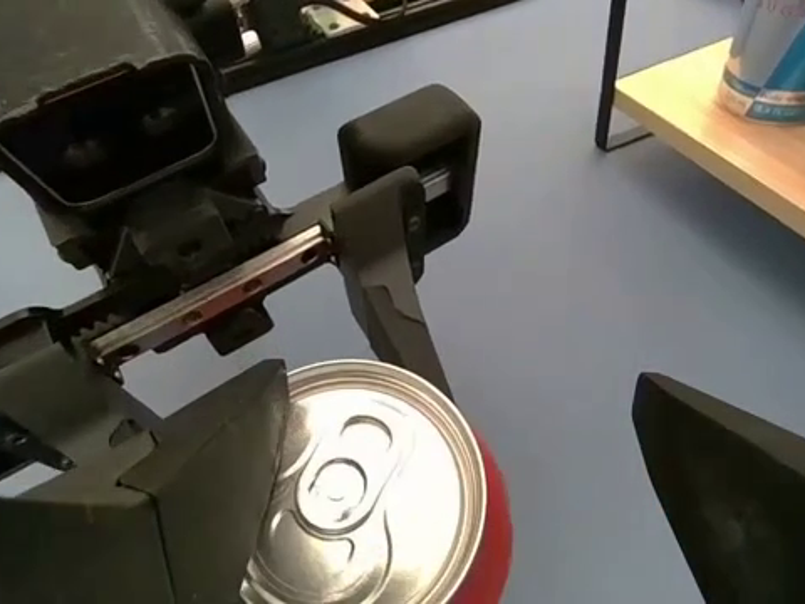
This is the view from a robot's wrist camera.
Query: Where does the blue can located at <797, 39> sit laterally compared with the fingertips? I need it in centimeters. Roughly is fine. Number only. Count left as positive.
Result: -16
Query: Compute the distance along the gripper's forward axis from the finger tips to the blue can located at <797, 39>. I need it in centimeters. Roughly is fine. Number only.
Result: 17
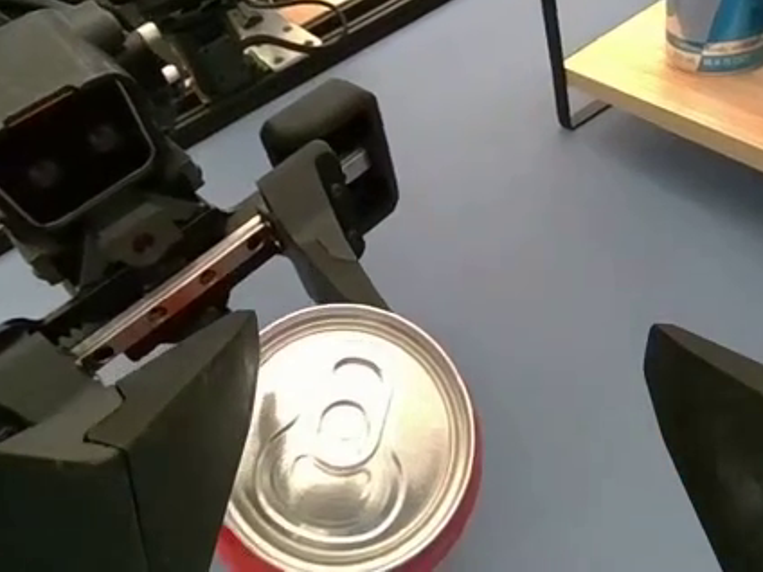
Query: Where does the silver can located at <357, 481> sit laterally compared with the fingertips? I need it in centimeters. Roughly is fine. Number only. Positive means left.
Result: 2
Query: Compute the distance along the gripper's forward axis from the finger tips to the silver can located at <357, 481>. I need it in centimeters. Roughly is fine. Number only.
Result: 1
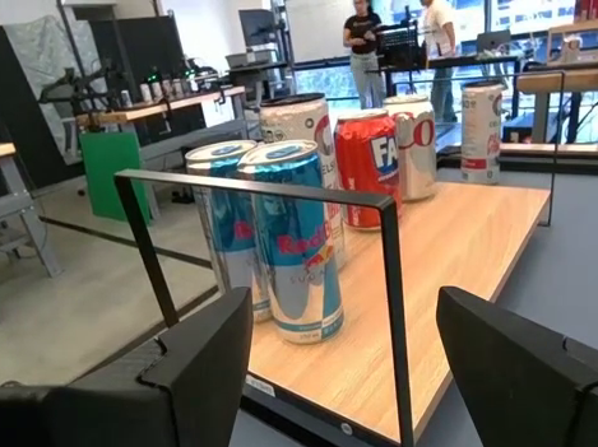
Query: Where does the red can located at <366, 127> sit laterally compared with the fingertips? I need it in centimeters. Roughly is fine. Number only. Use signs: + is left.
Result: -5
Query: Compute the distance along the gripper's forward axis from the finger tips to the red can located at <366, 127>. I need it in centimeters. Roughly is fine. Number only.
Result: 33
